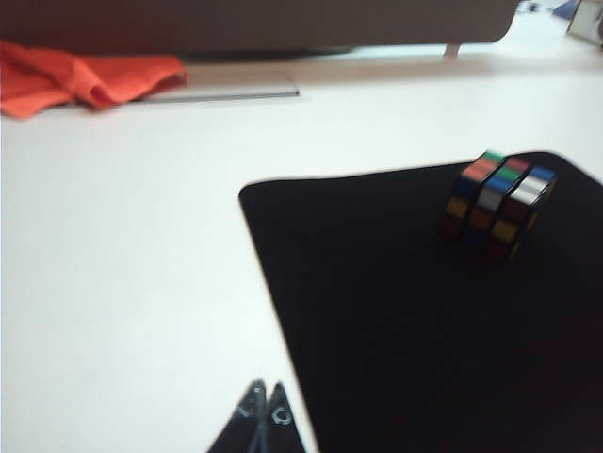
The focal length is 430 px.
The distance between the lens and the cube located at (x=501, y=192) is 30.6 centimetres.
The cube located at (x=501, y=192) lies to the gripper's right.
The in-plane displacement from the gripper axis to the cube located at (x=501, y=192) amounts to 14.4 centimetres right and 4.7 centimetres down.
